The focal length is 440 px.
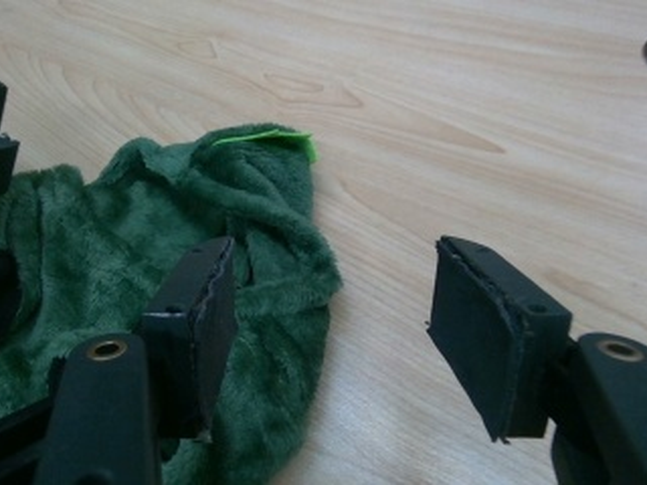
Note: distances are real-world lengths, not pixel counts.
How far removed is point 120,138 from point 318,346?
0.16m

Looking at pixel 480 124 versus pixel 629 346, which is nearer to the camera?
pixel 629 346

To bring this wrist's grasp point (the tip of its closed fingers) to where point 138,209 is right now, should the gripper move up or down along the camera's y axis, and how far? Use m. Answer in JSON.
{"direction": "up", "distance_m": 0.021}

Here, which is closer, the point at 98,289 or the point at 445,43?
the point at 98,289

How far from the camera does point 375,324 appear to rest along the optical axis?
0.16 metres

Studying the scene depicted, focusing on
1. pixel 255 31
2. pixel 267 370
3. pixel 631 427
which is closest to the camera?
pixel 631 427

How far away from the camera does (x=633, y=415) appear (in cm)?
5.6

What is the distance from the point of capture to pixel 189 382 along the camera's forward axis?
71mm

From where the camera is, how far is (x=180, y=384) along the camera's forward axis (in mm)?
71

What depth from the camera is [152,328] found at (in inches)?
2.69

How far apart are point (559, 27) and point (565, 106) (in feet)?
0.21

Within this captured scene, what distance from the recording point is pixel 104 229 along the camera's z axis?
0.579ft

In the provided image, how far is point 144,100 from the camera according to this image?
242 mm

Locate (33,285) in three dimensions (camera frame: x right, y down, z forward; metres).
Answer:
(-0.110, 0.017, 0.160)

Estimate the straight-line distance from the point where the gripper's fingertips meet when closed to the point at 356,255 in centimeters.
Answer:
6.7

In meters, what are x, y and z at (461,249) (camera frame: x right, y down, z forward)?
(0.029, 0.001, 0.094)

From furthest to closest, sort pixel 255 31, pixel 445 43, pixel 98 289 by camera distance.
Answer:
pixel 255 31 > pixel 445 43 > pixel 98 289

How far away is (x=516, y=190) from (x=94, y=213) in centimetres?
17.9

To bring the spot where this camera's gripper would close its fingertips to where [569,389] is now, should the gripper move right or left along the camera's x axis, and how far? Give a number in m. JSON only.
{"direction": "right", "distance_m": 0.035}

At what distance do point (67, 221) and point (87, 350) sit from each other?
0.429 ft

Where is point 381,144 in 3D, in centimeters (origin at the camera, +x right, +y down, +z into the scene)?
(2.7, -4.7, 21.1)

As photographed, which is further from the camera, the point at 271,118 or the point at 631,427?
the point at 271,118

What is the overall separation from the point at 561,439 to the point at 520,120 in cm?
17.7

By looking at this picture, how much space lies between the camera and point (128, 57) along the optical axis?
10.46 inches

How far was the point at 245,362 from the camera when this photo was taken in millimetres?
127

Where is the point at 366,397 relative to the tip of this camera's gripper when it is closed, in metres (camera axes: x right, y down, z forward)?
(0.012, 0.046, 0.036)

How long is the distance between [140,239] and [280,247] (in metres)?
0.06
